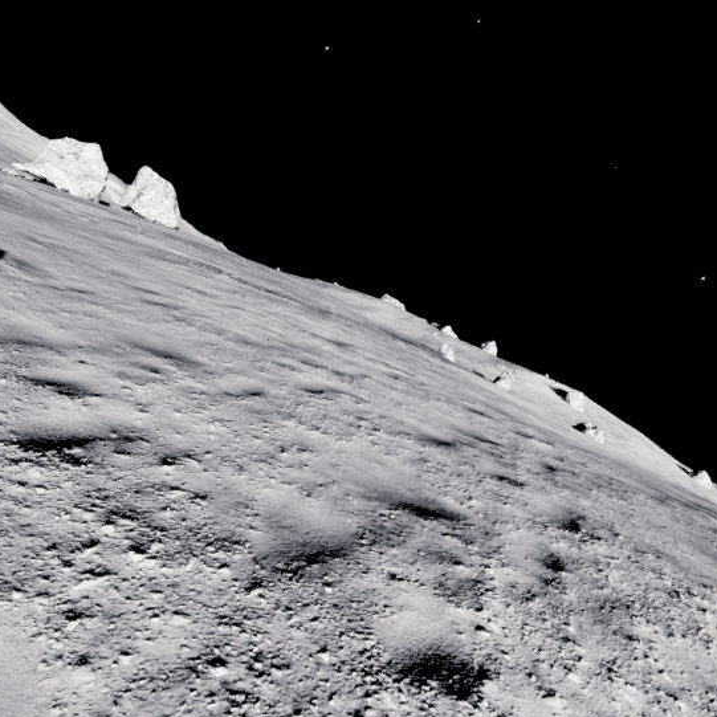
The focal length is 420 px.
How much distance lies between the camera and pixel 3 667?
1.72 metres

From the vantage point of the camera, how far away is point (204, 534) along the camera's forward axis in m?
2.97

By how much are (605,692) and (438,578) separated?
4.25 feet

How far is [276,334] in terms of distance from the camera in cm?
1019

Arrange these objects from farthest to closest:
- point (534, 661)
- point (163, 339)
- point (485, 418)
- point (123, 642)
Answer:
point (485, 418) → point (163, 339) → point (534, 661) → point (123, 642)

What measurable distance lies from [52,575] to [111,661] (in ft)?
2.07

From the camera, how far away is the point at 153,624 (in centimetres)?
218

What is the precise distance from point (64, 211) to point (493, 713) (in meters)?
20.5

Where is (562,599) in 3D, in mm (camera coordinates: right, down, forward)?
(1849, 2209, 3911)

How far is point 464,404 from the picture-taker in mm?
10990

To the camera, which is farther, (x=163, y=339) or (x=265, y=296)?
(x=265, y=296)

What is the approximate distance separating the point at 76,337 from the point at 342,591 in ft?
15.4

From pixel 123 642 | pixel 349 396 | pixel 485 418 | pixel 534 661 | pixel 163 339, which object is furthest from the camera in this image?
pixel 485 418

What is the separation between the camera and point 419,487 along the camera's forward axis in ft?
16.6

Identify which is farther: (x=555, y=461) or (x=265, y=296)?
(x=265, y=296)

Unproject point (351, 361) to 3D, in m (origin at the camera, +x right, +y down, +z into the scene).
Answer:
(-0.19, 0.10, 10.72)

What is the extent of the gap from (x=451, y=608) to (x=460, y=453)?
150 inches

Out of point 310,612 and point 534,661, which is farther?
point 534,661

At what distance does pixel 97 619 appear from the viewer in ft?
6.84

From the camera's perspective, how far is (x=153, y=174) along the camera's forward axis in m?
53.6

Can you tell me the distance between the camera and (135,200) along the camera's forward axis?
168 ft

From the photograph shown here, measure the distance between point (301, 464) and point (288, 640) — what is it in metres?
2.16

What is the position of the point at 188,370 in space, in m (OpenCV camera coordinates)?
(-2.37, 0.18, 5.76)
